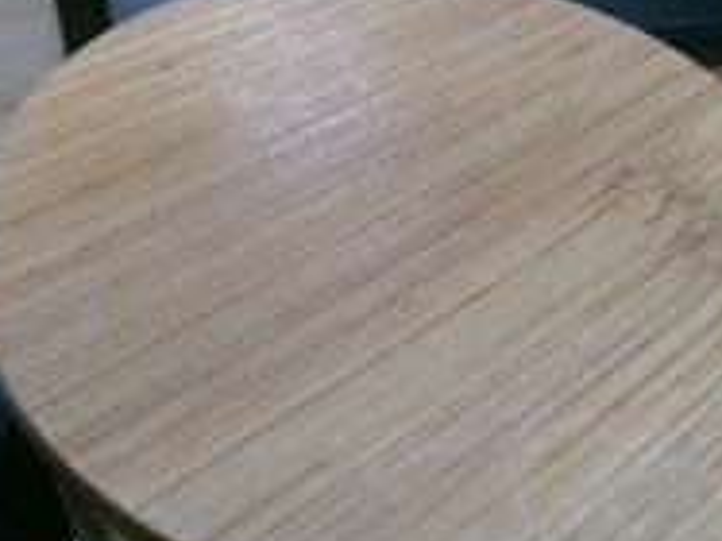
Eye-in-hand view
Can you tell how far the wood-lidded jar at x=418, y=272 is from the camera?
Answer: 2.5 in.
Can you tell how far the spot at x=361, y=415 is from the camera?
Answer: 2.2 in.
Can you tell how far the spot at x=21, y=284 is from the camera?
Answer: 2.4 in.
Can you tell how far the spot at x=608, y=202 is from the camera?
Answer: 2.8 in.
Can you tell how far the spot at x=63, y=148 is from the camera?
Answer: 2.8 in.
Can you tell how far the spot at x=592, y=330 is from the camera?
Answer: 2.5 in.
